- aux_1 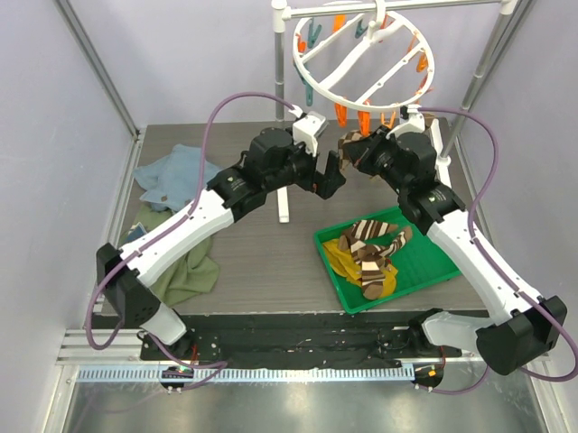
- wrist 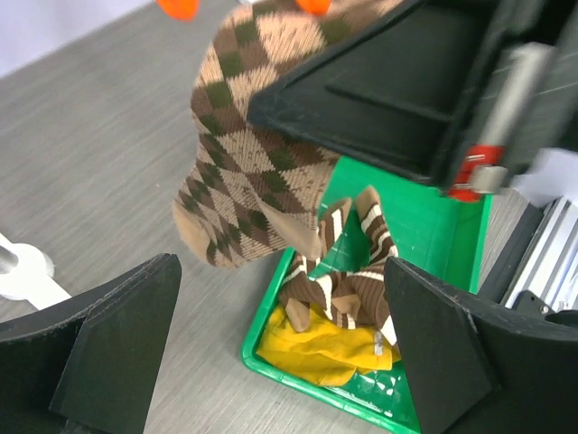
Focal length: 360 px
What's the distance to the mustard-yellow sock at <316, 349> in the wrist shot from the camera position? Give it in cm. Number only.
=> 40.7
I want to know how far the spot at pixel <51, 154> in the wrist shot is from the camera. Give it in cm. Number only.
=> 45.9
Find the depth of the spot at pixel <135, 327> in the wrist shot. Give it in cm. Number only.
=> 10.5
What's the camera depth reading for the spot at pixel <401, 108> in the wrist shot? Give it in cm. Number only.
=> 12.6
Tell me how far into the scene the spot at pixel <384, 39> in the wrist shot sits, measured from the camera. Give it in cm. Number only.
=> 12.2
